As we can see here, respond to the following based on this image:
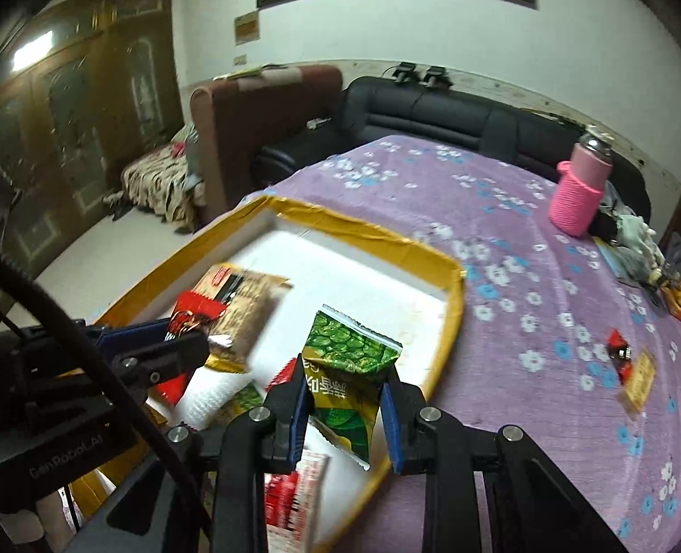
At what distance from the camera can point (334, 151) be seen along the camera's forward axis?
4.266 feet

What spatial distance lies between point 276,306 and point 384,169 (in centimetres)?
32.3

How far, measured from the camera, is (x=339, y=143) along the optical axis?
1336mm

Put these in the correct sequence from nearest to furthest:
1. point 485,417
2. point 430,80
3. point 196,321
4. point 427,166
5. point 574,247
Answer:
point 196,321
point 485,417
point 574,247
point 427,166
point 430,80

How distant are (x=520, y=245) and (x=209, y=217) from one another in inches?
58.71

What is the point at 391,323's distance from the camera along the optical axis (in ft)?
0.709

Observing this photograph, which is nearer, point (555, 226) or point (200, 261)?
point (200, 261)

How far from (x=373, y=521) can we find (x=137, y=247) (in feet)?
6.692

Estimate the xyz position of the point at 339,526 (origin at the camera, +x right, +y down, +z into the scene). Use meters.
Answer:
(-0.001, 0.111, 0.086)

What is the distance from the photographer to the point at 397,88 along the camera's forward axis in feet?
3.921

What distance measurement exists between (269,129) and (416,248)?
4.225 ft

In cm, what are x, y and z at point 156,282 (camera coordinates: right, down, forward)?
(-16.2, 0.3, 20.5)

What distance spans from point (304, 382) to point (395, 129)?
144.8 centimetres

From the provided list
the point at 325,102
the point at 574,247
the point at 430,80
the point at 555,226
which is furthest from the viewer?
the point at 325,102

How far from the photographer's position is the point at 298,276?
9.96 inches

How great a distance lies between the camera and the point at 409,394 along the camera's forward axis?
0.094 metres

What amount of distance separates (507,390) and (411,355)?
0.275ft

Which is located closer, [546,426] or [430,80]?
[546,426]

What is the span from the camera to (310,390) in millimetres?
103

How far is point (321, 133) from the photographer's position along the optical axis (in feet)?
4.331

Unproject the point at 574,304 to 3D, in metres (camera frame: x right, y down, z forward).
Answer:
(0.258, 0.027, 0.223)

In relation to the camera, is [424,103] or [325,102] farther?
[325,102]

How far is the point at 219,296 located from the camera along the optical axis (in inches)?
8.22
